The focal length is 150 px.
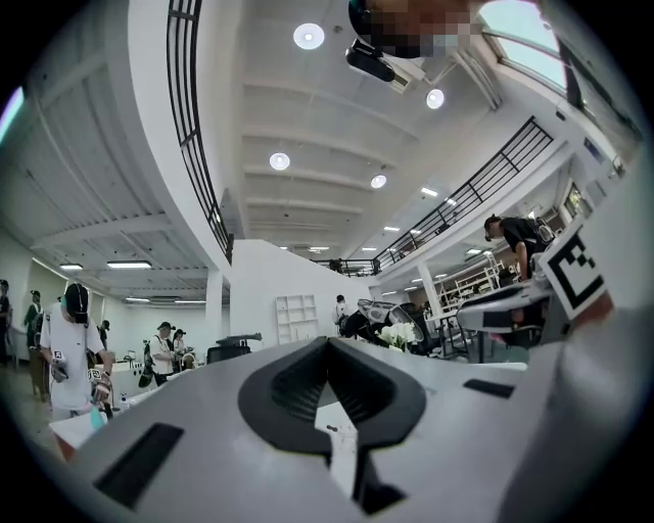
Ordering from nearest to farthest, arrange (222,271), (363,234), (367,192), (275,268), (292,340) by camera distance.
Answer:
(222,271)
(292,340)
(275,268)
(367,192)
(363,234)

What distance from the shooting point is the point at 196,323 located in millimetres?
4611

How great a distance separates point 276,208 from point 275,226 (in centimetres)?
134.5

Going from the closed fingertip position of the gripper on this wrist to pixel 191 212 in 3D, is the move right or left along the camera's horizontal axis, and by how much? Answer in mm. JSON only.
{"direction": "left", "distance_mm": 1877}

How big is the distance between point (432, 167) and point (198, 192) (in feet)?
24.298

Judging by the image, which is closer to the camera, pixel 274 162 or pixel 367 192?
pixel 274 162

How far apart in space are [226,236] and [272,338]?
320.8 cm

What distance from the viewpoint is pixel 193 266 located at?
3.084 meters

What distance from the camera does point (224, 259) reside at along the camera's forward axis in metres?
3.407

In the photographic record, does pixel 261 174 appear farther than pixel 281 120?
Yes

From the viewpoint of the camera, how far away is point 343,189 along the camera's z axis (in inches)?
271.60

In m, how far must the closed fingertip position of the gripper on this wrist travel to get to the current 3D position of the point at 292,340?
4.101

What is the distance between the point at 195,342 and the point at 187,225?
5.434 m

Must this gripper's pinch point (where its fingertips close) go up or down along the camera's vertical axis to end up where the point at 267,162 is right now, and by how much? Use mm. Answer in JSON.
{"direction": "up", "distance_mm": 3738}

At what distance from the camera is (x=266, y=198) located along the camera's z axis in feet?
21.389

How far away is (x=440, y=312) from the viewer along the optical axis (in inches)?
168.61

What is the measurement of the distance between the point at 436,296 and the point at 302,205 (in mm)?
6774

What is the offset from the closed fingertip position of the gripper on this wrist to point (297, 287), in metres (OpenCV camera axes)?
(-0.826, 0.719, 4.233)

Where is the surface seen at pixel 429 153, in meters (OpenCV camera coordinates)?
(4.044, -4.202, 4.642)

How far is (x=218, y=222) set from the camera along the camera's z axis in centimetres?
325.4

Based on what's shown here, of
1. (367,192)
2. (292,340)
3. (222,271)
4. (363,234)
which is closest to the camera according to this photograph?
(222,271)

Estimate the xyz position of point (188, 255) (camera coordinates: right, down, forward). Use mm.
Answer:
(-2923, -103, 2630)

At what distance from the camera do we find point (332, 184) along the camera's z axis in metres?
6.523

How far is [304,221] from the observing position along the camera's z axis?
8.279 m

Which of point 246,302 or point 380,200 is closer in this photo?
point 246,302

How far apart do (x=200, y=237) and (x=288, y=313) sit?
274.3 cm

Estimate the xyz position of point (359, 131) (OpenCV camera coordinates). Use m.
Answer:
(1.138, -4.503, 4.358)
